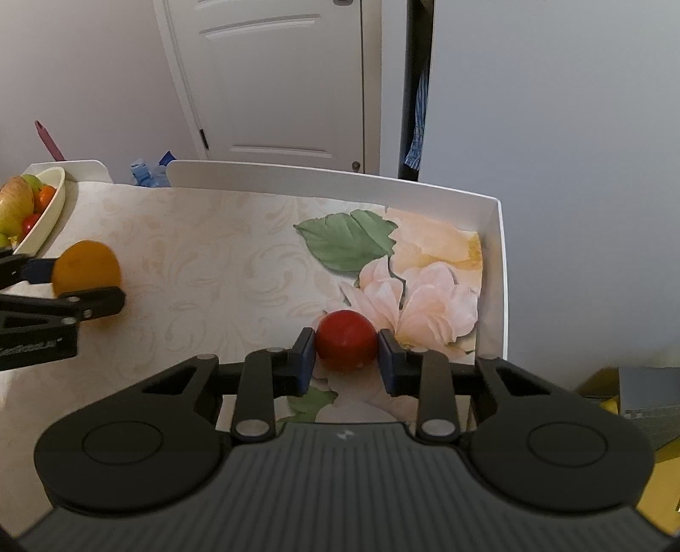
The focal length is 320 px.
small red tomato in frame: Yes.
